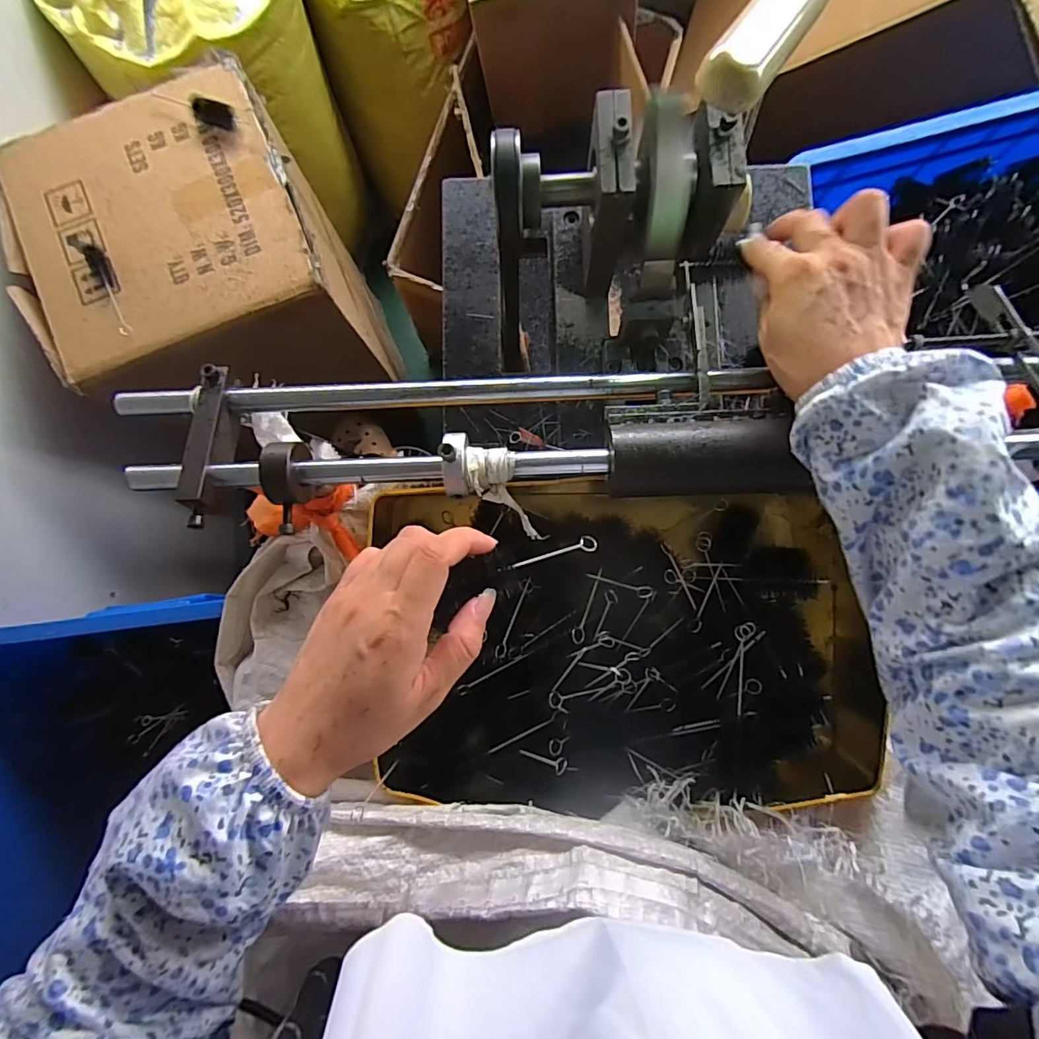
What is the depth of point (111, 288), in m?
0.569
